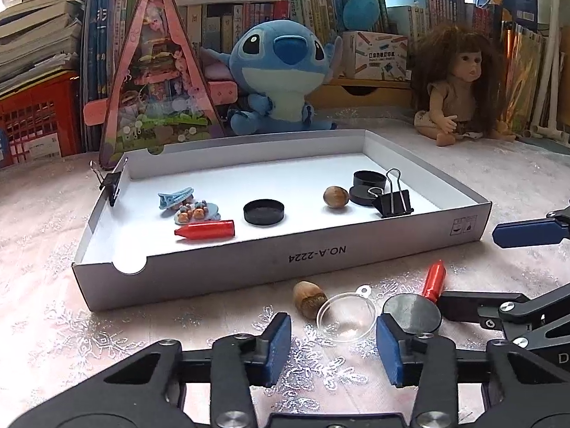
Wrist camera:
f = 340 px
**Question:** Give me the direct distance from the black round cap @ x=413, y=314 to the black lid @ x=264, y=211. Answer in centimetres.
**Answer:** 15.2 cm

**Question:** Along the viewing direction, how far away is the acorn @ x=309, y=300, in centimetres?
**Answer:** 18.1 cm

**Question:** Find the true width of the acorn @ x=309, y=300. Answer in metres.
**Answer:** 0.018 m

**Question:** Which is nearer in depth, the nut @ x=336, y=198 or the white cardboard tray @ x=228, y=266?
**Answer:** The white cardboard tray

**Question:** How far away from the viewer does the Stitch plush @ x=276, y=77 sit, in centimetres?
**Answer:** 42.8 cm

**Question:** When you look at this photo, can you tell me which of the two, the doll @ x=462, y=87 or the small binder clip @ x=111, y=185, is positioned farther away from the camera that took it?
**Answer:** The doll

